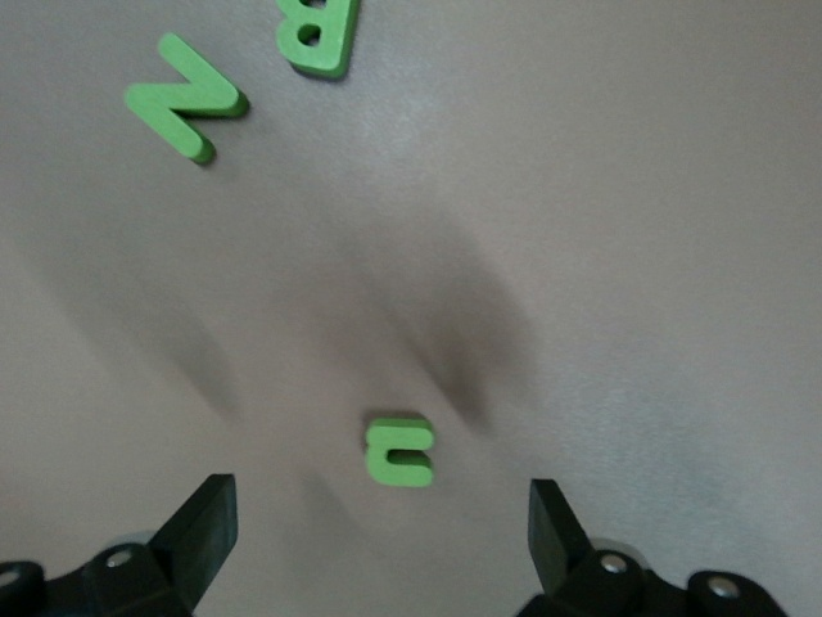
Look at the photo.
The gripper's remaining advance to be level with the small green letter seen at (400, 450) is 26 millimetres.
